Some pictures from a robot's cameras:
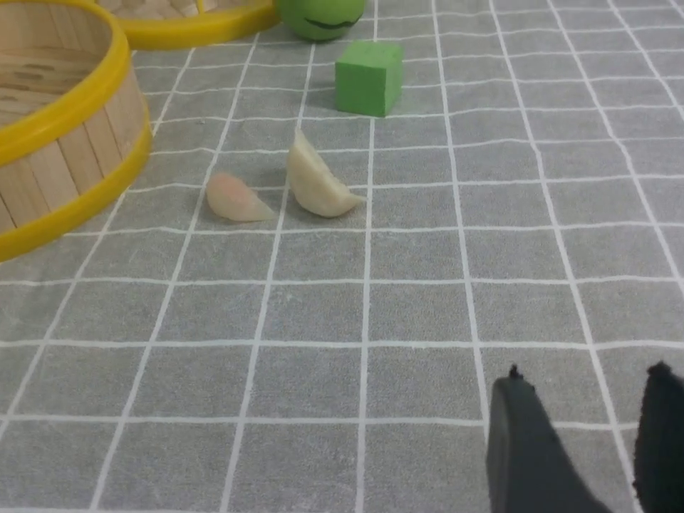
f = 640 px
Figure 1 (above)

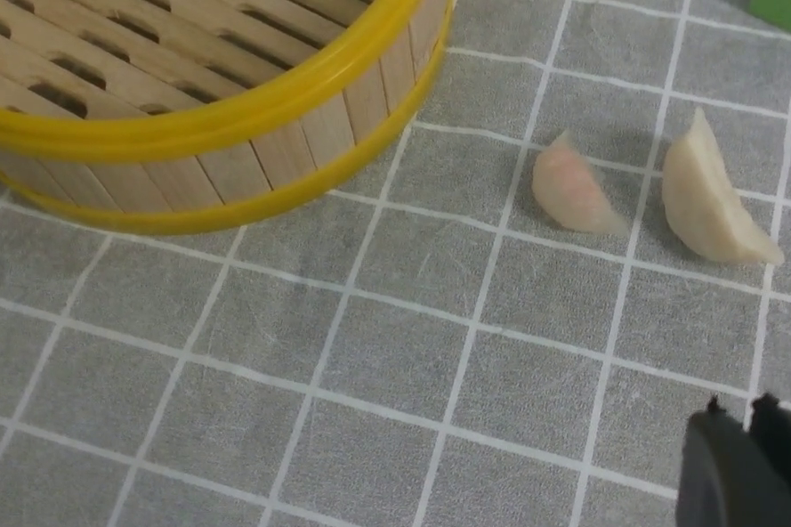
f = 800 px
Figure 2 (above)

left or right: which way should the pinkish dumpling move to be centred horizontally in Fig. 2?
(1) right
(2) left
2
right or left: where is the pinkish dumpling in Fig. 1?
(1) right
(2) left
2
